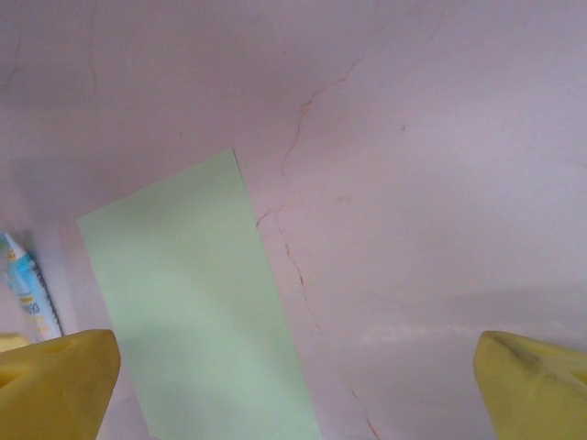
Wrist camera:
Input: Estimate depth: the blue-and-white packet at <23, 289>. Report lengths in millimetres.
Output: Roughly 362 millimetres from the viewpoint.
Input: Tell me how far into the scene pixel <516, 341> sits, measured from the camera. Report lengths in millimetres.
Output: Maybe 83 millimetres.
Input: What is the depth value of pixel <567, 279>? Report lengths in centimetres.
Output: 10.6 centimetres from the camera.
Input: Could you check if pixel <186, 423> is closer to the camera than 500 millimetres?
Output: Yes
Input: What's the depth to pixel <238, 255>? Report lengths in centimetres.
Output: It's 18.8 centimetres away.
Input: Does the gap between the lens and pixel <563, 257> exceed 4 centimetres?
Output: Yes
